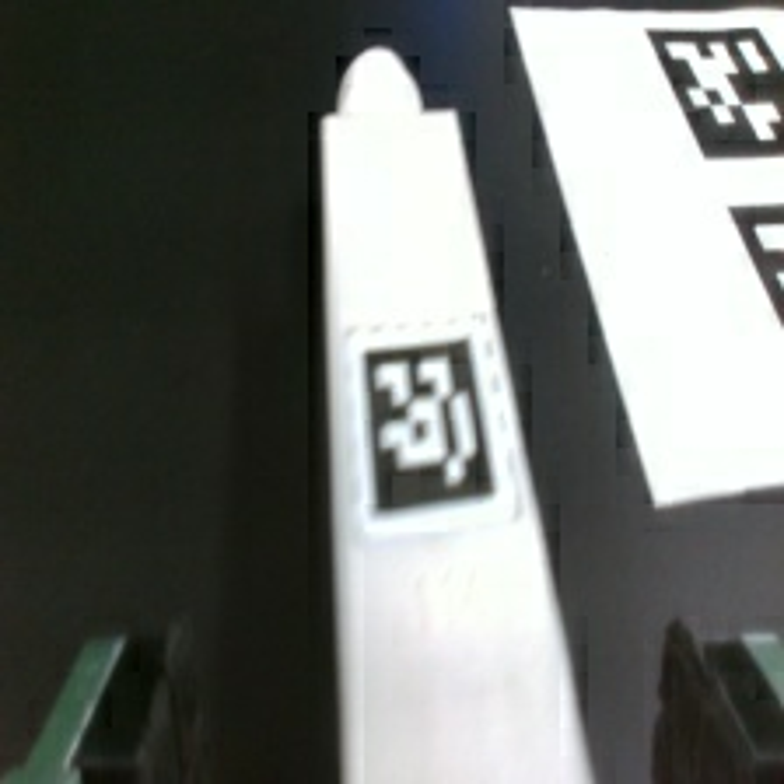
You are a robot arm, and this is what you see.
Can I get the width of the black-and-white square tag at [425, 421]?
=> ~18 millimetres.
